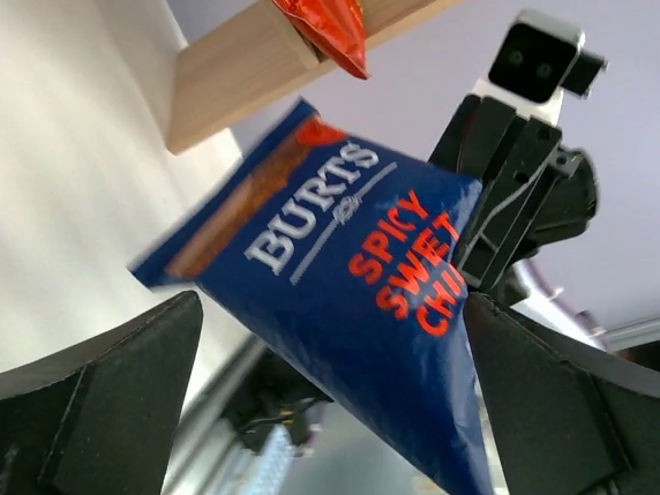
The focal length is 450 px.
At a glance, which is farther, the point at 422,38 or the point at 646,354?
the point at 646,354

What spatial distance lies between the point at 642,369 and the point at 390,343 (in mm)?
81

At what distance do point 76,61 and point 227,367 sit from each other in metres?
0.357

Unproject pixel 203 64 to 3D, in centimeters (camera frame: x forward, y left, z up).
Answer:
(60.3, 16.9, 24.6)

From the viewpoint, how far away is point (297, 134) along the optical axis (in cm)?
22.4

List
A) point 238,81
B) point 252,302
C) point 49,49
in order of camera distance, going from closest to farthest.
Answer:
1. point 252,302
2. point 49,49
3. point 238,81

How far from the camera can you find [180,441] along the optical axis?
40.5 centimetres

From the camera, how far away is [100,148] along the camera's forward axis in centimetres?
44.8

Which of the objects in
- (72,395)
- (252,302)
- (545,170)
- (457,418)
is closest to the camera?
(72,395)

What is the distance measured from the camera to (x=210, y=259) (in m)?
0.181

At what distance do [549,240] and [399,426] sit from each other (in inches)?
10.70

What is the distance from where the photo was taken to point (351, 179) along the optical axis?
0.199 metres

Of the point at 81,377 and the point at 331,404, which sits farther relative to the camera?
the point at 331,404

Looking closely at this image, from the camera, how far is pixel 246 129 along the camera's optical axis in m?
0.773

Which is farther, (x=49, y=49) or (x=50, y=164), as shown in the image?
(x=49, y=49)

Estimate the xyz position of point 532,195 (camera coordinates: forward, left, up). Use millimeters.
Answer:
(266, -121, 31)

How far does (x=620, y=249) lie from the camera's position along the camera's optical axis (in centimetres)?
70.8

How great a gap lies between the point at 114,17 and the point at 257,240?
51.3 centimetres

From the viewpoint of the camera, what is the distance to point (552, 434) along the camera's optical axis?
8.9 cm

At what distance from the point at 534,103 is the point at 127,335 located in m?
0.265

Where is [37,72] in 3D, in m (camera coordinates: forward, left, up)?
(0.410, 0.265, 0.159)

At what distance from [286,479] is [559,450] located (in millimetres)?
499

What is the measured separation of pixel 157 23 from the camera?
63.3cm
